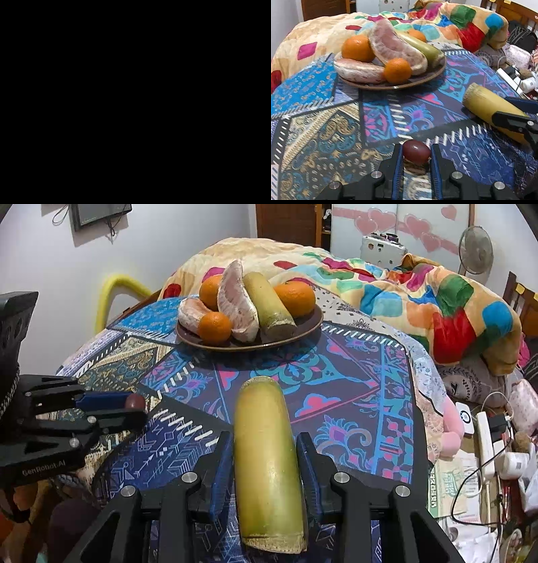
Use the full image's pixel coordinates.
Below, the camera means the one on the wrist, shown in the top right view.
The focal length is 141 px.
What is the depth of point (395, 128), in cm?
15.6
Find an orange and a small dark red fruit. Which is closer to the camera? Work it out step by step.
Orange: pixel (397, 69), depth ≈ 17.4 cm
Small dark red fruit: pixel (416, 151), depth ≈ 11.0 cm
Compare the depths: 11.0 < 17.4
Closer to the camera: small dark red fruit
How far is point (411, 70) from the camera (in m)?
0.187
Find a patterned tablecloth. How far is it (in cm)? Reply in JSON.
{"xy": [325, 125], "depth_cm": 15.1}
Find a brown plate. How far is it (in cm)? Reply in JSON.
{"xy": [435, 73], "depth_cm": 20.3}
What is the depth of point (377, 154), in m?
0.133
